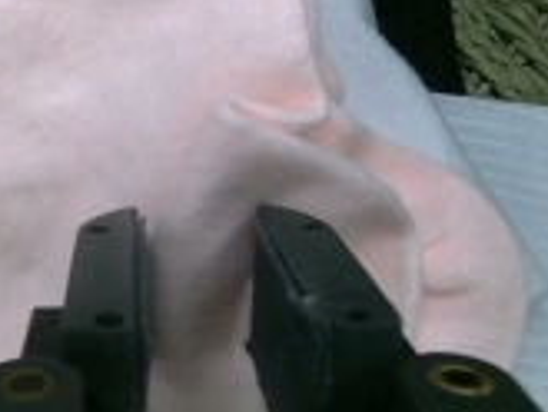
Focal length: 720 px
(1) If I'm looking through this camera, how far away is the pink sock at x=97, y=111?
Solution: 109 millimetres.
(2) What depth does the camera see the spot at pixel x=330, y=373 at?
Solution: 74 millimetres.
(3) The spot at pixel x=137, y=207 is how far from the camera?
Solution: 96 millimetres.
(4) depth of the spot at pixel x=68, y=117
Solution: 111 millimetres.
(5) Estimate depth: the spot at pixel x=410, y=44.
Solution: 165 millimetres.
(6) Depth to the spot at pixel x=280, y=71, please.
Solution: 93 millimetres.
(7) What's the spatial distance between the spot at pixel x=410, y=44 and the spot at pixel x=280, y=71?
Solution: 79 millimetres.
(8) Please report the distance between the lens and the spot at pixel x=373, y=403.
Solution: 75 millimetres.
